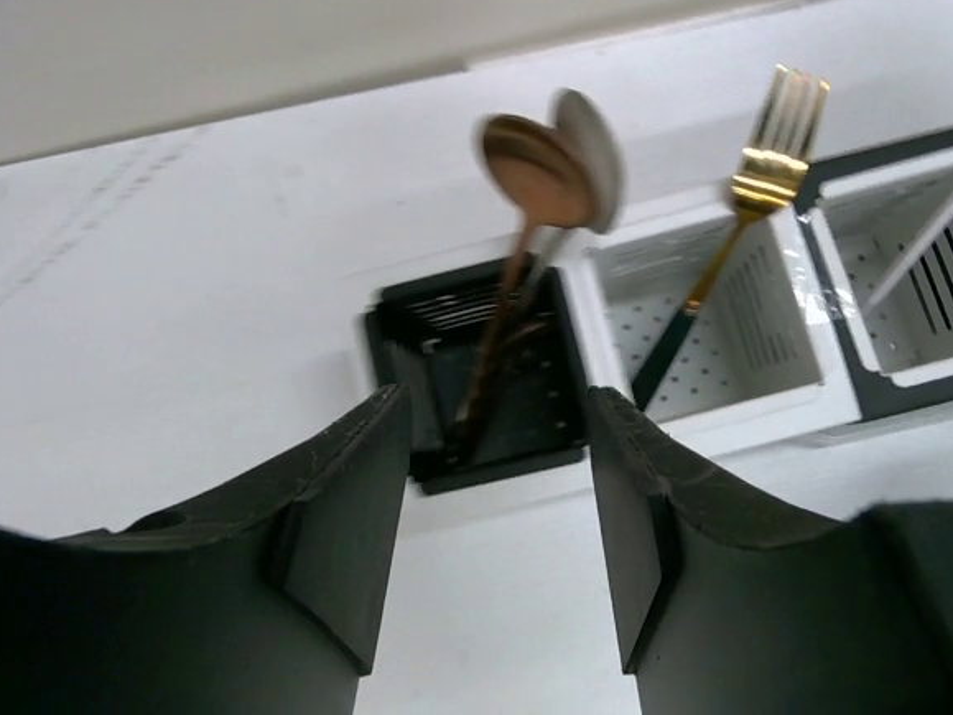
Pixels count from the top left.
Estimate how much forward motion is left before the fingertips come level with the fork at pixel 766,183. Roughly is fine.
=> Roughly 12 cm
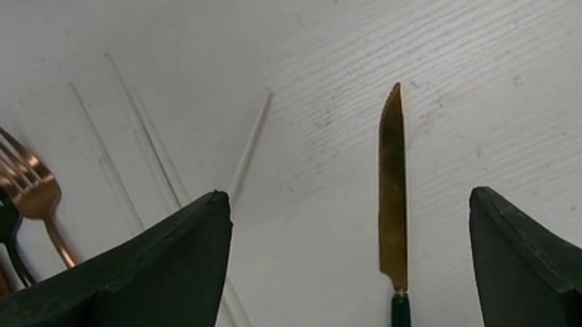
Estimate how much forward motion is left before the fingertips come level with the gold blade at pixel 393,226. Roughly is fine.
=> Roughly 8 cm
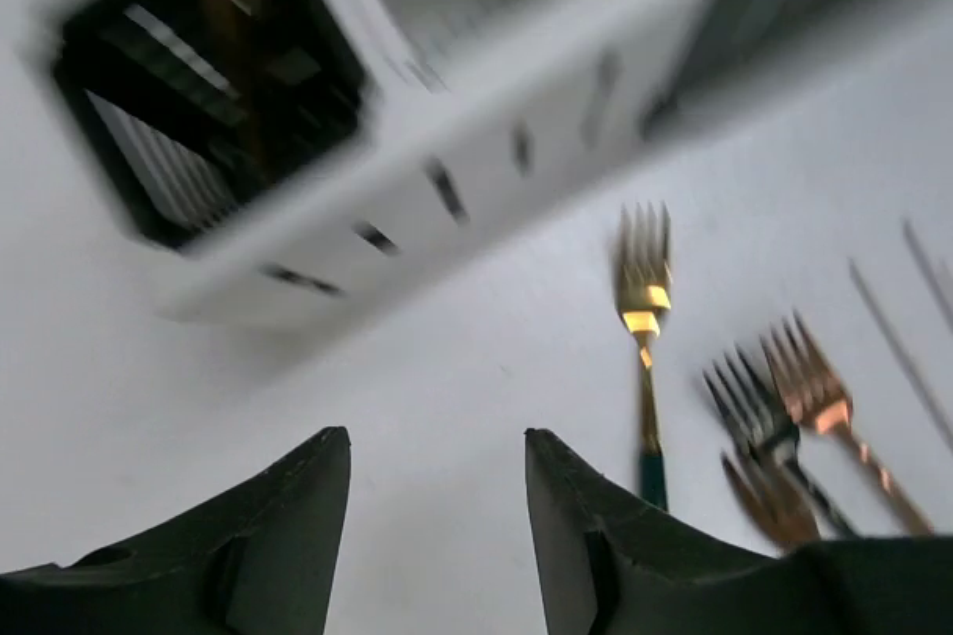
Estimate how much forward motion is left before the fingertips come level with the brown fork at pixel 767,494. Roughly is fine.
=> Roughly 5 cm
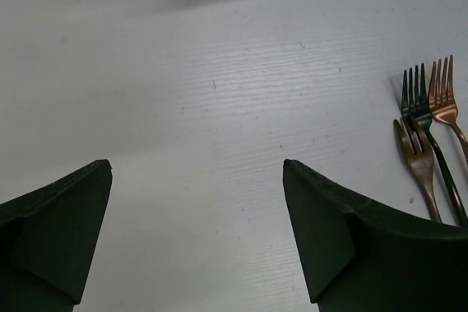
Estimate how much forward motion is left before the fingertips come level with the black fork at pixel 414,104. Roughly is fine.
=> Roughly 12 cm
